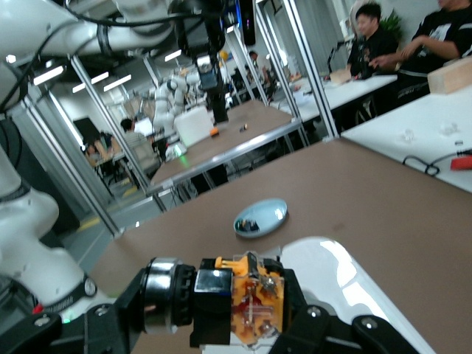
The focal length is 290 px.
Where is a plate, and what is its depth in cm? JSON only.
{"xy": [268, 213], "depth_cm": 93.1}
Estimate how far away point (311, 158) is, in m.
1.253
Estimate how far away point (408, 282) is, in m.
0.511
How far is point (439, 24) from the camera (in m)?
2.339
